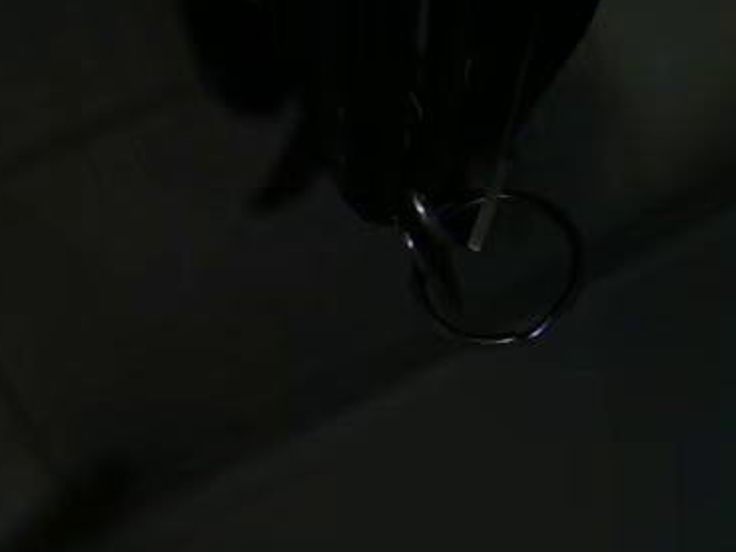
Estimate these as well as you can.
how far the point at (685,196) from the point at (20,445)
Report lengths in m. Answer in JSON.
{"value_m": 0.687}
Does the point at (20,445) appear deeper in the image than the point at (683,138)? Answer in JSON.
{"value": false}
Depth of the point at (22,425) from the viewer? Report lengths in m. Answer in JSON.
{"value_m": 0.639}
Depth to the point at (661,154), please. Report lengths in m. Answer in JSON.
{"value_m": 0.827}
